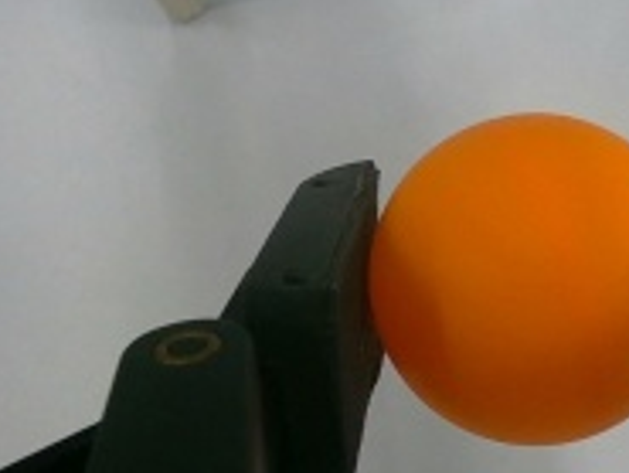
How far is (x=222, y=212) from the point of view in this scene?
0.254 m

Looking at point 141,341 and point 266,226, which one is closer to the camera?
point 141,341

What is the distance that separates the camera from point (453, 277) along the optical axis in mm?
88

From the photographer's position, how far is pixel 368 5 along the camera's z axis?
0.799 ft

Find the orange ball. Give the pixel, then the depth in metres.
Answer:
[535,277], 0.084 metres

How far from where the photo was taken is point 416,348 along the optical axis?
0.092 meters

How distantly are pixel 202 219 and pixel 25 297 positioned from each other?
2.62 inches

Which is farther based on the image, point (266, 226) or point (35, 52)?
point (35, 52)

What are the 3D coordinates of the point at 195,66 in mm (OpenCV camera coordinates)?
(-38, -57, 259)

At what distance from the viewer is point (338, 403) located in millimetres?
81

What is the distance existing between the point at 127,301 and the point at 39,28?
0.322ft

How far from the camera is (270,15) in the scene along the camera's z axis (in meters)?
0.253

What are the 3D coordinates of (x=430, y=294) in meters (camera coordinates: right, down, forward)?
(0.014, 0.007, 0.090)

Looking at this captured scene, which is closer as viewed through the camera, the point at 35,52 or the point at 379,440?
the point at 379,440

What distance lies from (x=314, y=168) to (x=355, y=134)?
0.68 inches

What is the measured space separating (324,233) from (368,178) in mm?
22

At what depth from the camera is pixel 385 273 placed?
9.5 cm

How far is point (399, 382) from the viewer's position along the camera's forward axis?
235mm
